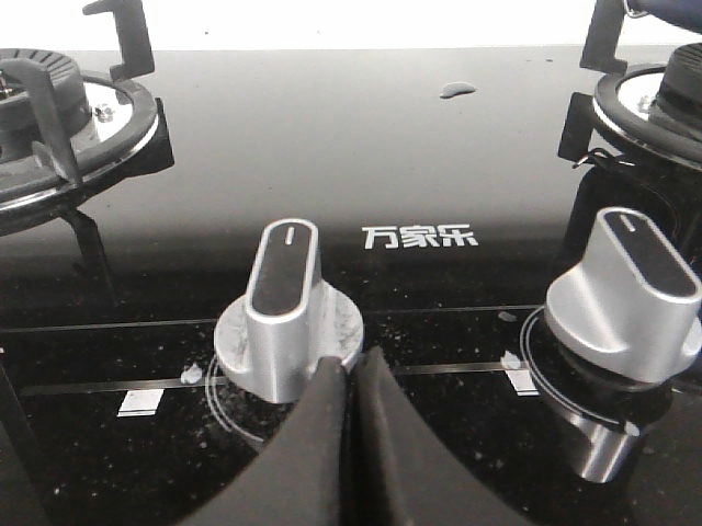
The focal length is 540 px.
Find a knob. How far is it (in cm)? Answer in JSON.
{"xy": [291, 320], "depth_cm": 12.9}
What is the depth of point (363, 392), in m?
0.090
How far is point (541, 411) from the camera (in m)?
0.159
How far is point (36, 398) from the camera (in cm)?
16.3
